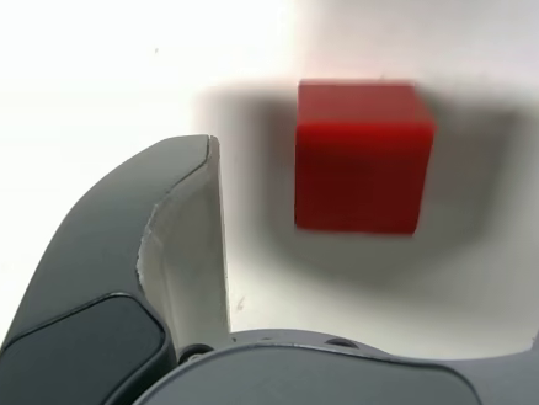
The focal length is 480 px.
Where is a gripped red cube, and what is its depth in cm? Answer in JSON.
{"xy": [363, 132], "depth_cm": 14.5}
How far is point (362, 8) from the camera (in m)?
0.16
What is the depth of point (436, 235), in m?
0.20
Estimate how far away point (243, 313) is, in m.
0.25
